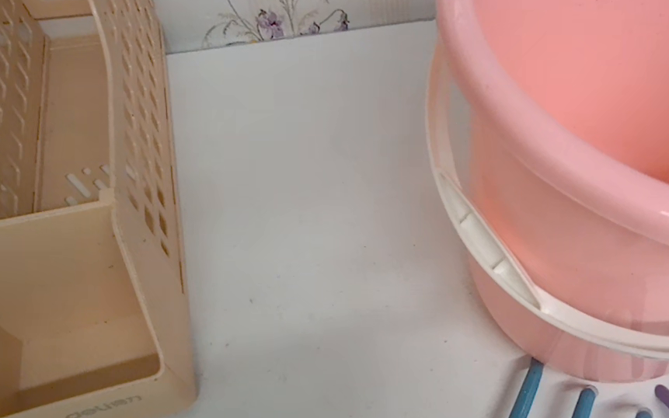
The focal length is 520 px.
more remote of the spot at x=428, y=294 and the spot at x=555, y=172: The spot at x=428, y=294.
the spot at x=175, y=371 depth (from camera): 0.284 metres.
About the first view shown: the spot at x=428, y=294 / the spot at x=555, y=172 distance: 0.192 metres.
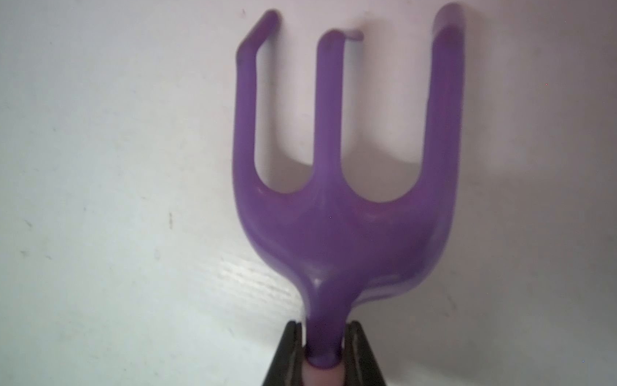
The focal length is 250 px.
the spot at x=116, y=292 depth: 0.124 metres.
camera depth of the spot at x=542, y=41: 0.074 metres.
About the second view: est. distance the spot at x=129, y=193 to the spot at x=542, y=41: 0.167 metres.
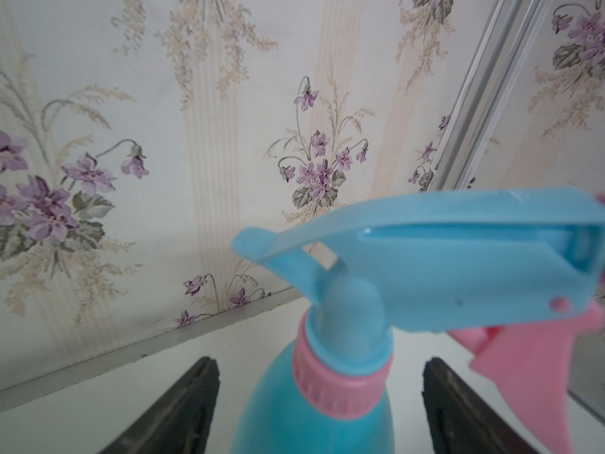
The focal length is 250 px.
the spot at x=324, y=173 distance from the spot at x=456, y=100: 0.212 metres.
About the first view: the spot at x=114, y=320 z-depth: 0.336 metres.
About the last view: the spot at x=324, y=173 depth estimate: 0.285 metres.
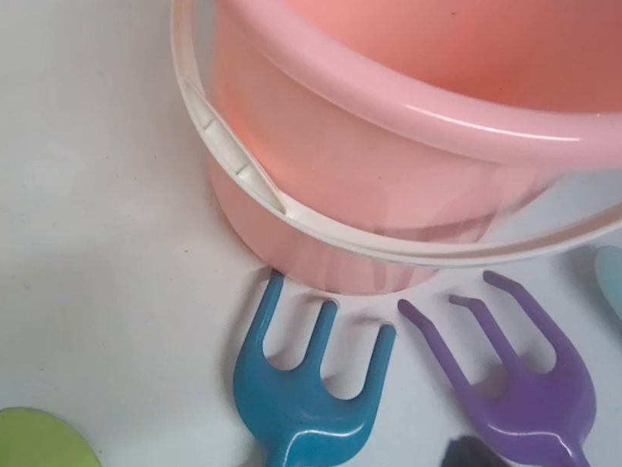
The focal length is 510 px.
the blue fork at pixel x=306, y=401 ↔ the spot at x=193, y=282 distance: 0.089 metres.
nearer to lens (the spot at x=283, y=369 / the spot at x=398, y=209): The spot at x=398, y=209.
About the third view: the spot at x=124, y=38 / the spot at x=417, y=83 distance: 0.275 metres.
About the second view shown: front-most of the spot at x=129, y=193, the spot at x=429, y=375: The spot at x=429, y=375.
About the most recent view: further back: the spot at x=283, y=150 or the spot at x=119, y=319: The spot at x=119, y=319.
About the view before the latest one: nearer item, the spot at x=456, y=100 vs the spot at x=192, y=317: The spot at x=192, y=317.
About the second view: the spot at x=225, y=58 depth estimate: 0.097 metres.
